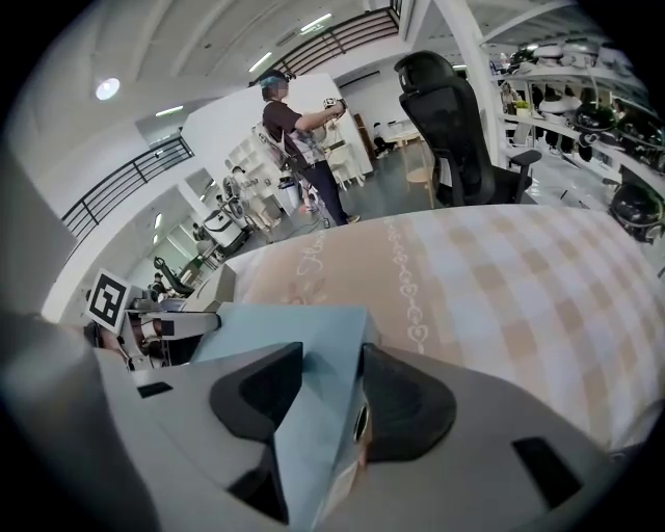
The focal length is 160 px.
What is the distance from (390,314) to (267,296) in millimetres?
224

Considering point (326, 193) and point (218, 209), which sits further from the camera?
point (218, 209)

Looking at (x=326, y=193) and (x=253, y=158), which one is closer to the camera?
(x=326, y=193)

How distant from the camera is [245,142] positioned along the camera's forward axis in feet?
8.133

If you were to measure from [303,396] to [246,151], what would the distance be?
4.013m

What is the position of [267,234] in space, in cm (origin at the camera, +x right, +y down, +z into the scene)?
(-140.3, -71.1, 314.6)

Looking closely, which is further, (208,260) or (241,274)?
(208,260)

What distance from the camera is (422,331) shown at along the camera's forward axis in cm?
13.1

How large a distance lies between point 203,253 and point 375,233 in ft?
13.655

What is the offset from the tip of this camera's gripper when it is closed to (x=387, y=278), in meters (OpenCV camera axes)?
(0.074, -0.039, 0.086)

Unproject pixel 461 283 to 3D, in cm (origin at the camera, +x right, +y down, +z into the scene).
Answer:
(13.8, 1.7, 14.1)

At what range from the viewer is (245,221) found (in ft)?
12.132

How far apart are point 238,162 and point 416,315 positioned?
13.739ft

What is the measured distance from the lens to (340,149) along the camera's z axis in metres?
2.230

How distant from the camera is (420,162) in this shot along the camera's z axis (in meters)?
2.314

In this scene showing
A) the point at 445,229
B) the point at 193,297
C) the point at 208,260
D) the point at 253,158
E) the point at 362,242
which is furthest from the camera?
the point at 208,260

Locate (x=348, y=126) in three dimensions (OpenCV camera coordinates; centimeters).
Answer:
(25.8, -246.2, 217.6)

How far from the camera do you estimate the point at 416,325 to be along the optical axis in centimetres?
13.8

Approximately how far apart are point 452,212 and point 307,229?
226.8 centimetres

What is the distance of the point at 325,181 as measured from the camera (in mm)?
1226

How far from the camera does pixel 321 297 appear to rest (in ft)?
0.726

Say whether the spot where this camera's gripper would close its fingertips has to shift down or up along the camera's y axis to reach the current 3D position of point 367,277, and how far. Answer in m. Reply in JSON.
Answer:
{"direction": "up", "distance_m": 0.039}

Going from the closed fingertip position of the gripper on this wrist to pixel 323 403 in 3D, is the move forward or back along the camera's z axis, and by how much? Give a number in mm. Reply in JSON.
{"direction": "back", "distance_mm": 27}

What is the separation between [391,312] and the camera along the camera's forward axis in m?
0.161

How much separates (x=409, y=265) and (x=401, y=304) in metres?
0.057

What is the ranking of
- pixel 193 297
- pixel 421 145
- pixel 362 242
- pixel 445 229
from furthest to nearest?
pixel 421 145
pixel 193 297
pixel 362 242
pixel 445 229

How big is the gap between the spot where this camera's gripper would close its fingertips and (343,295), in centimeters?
10.3
